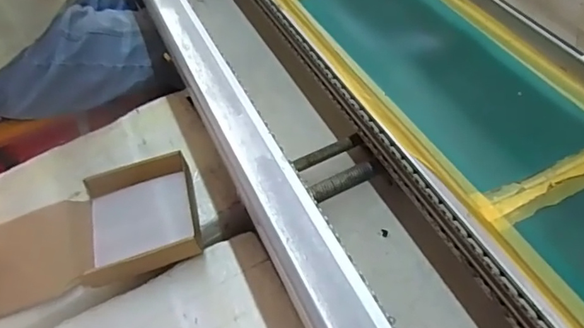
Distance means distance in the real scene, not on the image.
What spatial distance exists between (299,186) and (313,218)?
4.0 centimetres

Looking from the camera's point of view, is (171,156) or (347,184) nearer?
(347,184)

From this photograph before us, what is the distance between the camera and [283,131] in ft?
2.146

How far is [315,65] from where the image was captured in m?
0.576

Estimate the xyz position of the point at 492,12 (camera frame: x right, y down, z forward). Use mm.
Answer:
(234, -177, 553)

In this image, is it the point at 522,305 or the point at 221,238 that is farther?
the point at 221,238

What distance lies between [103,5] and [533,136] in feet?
3.144

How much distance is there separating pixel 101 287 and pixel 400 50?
0.480m

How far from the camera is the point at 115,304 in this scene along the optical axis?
669 millimetres

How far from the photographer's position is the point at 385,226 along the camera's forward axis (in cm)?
53.4

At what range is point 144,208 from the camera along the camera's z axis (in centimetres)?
71.9

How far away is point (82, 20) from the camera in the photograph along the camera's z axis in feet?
3.016

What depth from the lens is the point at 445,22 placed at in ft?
1.849

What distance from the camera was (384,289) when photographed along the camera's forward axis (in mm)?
489

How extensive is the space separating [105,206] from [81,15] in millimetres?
415

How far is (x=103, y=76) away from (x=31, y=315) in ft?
1.445

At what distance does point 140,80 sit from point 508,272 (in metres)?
0.776

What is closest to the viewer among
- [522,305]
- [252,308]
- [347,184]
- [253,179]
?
[522,305]

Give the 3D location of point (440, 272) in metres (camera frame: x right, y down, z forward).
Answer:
(0.147, 0.107, 0.492)

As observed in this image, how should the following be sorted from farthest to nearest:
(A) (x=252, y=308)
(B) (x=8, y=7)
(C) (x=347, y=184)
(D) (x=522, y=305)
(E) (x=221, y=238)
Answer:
(B) (x=8, y=7) → (E) (x=221, y=238) → (A) (x=252, y=308) → (C) (x=347, y=184) → (D) (x=522, y=305)

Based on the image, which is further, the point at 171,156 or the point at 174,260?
the point at 171,156

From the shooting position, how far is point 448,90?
507 mm

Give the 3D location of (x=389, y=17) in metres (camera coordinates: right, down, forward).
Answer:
(0.119, -0.178, 0.584)
